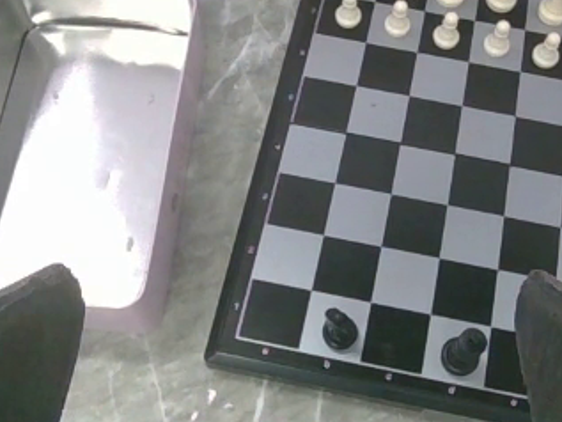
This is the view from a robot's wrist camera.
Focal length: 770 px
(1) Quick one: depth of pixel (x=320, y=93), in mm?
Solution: approximately 448 mm
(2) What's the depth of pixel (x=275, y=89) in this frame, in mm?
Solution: approximately 469 mm
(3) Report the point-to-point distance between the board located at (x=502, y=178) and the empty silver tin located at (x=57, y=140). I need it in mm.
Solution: approximately 259 mm
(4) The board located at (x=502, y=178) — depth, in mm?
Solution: approximately 424 mm
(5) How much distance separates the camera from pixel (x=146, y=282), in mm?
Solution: approximately 373 mm
